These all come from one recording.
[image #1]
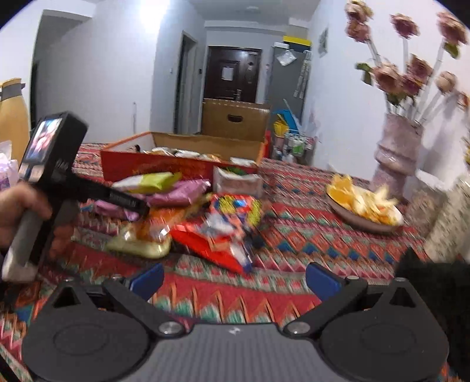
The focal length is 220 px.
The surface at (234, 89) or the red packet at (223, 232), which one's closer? The red packet at (223, 232)
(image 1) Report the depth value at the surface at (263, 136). 116.3 centimetres
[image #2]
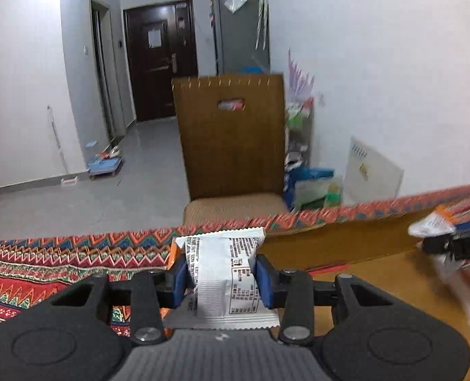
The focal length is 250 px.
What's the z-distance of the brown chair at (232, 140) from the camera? 88.0 centimetres
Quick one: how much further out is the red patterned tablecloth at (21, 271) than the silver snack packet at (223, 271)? 13.8 centimetres
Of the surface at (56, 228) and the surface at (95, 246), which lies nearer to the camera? The surface at (95, 246)
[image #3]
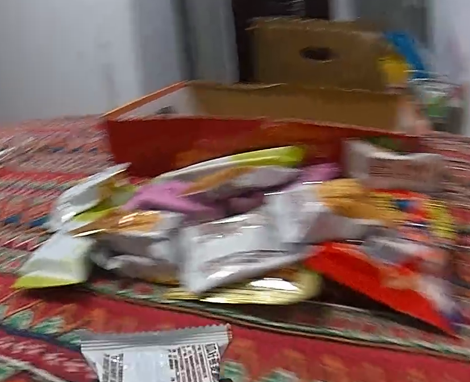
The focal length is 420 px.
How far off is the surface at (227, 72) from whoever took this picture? 473.0 centimetres
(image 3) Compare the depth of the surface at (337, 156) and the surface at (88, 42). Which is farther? The surface at (88, 42)
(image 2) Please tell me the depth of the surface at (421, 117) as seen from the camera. 72.7 centimetres
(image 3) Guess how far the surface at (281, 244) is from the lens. 25.8 centimetres
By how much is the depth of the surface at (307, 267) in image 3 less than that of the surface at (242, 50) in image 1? 340.8 centimetres
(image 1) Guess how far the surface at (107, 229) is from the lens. 26.8 centimetres
